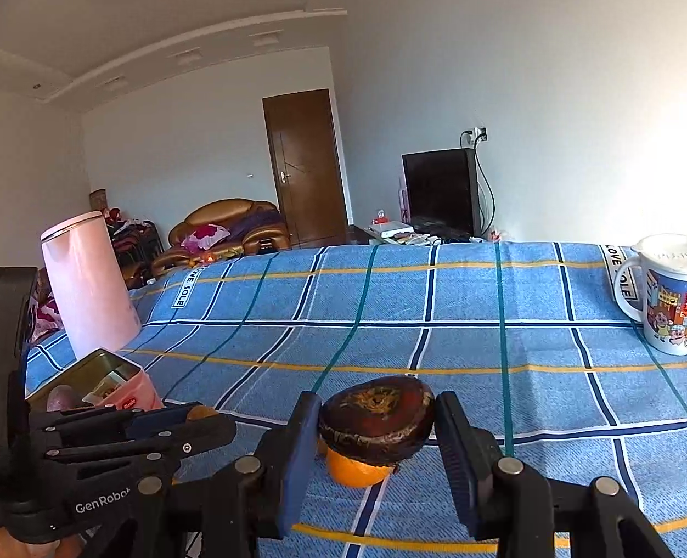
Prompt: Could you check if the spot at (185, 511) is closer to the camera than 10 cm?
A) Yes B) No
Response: A

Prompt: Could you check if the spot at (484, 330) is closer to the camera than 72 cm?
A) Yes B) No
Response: A

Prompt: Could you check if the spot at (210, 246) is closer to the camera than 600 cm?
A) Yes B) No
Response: A

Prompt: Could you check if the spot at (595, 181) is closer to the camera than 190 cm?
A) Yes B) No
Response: A

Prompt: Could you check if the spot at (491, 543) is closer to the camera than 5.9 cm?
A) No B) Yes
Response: A

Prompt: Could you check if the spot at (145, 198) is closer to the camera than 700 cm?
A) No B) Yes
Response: B

